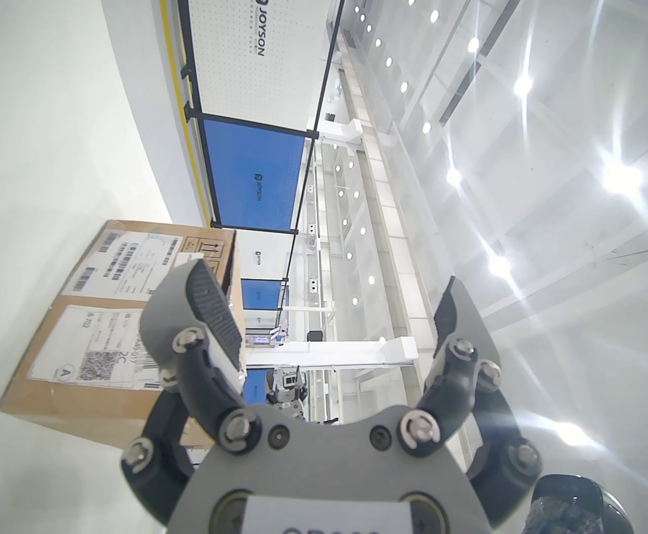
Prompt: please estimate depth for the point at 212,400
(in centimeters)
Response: Roughly 6.5 cm from the viewpoint.

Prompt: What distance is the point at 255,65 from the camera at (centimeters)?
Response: Approximately 183.3 cm.

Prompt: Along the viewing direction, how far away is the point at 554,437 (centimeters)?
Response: It's 322.0 cm away.

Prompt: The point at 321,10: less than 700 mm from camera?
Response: no

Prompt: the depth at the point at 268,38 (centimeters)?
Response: 169.0 cm, roughly.

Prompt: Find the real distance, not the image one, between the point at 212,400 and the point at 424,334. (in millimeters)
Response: 5695 mm

